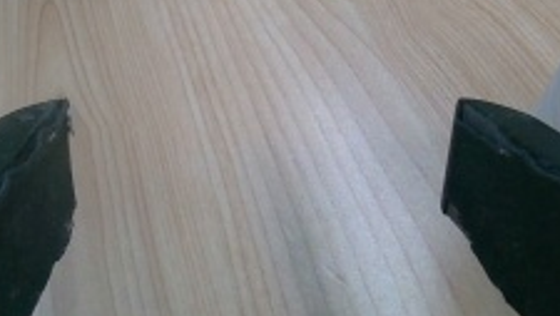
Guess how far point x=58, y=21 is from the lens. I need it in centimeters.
23.3 cm or so.
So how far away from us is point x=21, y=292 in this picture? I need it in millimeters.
About 75 mm from the camera.
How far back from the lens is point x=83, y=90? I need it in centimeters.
About 21.4 cm.
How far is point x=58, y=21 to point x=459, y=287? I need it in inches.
approx 7.6 in
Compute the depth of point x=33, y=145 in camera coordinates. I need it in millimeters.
Point x=33, y=145 sits about 78 mm away.
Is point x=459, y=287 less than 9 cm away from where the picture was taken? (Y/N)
N
